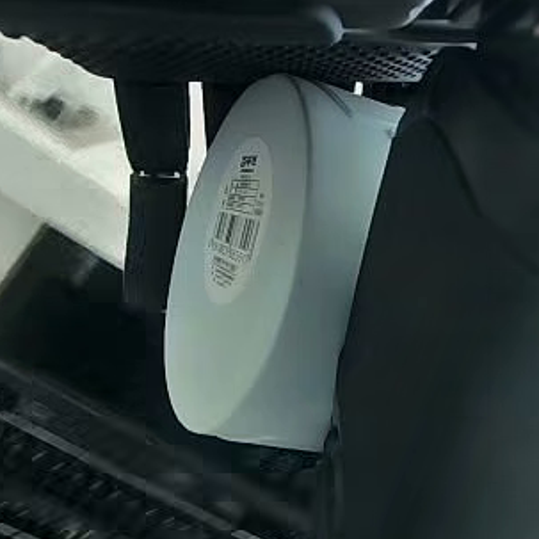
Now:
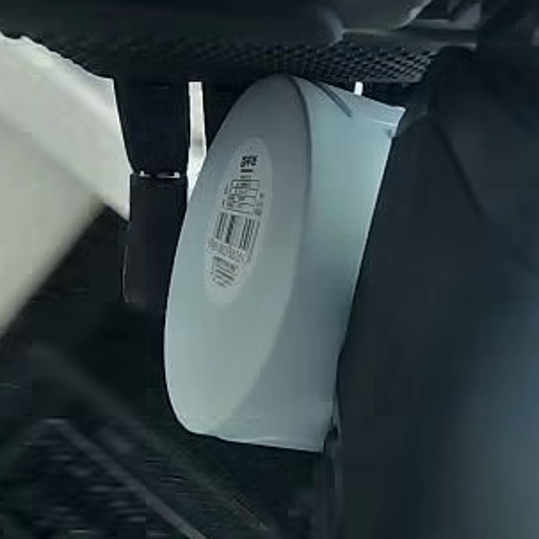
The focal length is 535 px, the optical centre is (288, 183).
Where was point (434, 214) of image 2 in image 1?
on the gripper
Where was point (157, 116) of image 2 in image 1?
on the gripper
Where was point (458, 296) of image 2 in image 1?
on the gripper
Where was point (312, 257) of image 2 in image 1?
moved
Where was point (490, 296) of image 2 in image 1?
on the gripper
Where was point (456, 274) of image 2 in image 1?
on the gripper
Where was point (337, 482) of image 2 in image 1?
on the gripper
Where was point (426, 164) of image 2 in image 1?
on the gripper
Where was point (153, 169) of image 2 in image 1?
on the gripper
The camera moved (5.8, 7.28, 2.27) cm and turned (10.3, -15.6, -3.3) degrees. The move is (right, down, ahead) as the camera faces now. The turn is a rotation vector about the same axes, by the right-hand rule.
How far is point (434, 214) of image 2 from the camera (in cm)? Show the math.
In image 1: it moves with the camera, so can't triangulate
Estimated depth ≈ 6.7 cm
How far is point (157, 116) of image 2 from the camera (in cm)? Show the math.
In image 1: it moves with the camera, so can't triangulate
Estimated depth ≈ 13.9 cm
